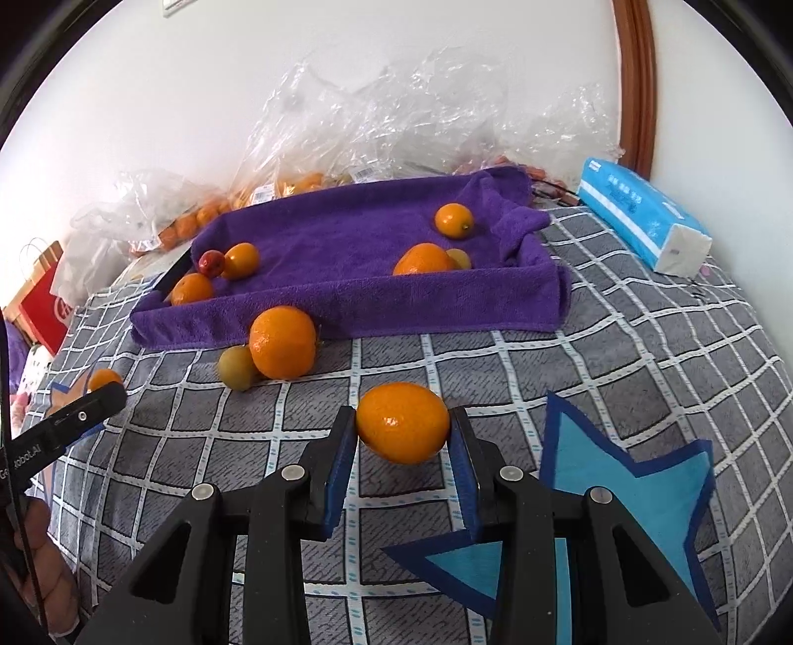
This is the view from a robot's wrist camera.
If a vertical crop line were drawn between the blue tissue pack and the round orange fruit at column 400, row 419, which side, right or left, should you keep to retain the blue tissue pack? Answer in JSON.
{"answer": "right"}

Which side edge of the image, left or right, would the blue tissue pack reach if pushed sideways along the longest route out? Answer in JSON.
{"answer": "left"}

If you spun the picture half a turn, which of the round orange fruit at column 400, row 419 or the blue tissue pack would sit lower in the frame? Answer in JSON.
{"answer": "the blue tissue pack"}

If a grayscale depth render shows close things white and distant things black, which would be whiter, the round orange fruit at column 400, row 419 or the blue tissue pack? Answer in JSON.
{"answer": "the round orange fruit"}

